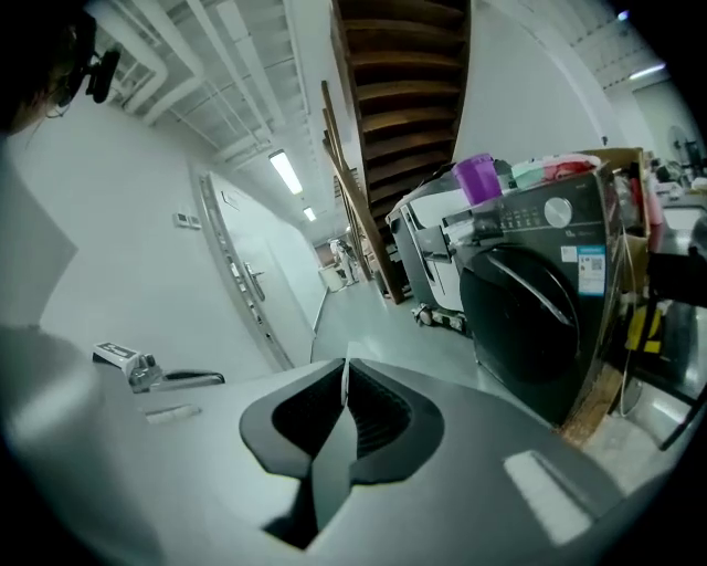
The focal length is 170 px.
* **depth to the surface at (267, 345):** 112.7 cm
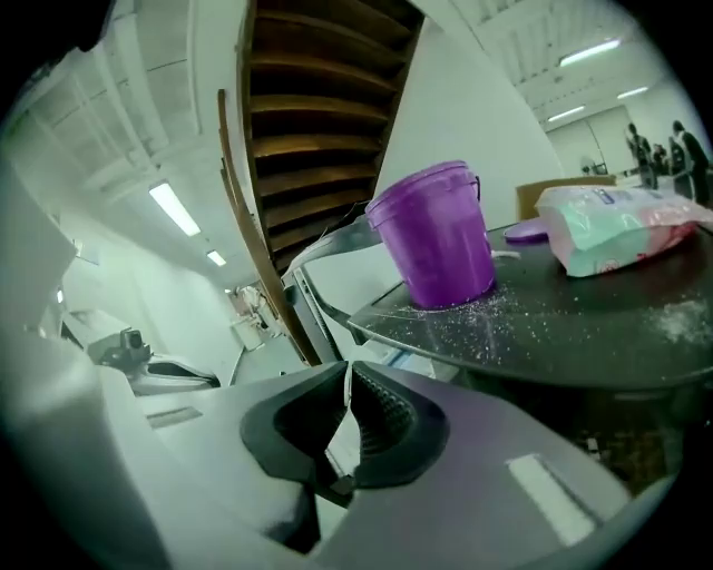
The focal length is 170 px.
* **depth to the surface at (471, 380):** 12.0 cm
